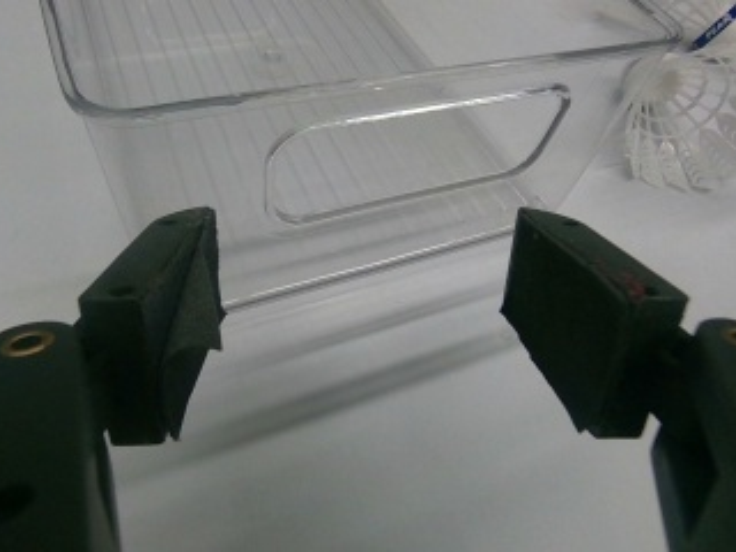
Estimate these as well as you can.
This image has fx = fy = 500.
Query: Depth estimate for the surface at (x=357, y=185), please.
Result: Approximately 7.8 inches
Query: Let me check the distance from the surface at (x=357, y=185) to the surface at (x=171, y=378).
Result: Approximately 5.2 inches
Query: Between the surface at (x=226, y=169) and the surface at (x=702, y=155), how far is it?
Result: Approximately 9.0 inches
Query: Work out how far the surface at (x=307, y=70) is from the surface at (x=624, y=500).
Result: Approximately 8.4 inches
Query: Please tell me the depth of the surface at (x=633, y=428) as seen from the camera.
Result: Approximately 3.4 inches
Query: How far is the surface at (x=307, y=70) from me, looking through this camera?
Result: Approximately 9.3 inches
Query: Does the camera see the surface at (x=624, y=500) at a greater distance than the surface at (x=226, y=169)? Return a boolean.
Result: True
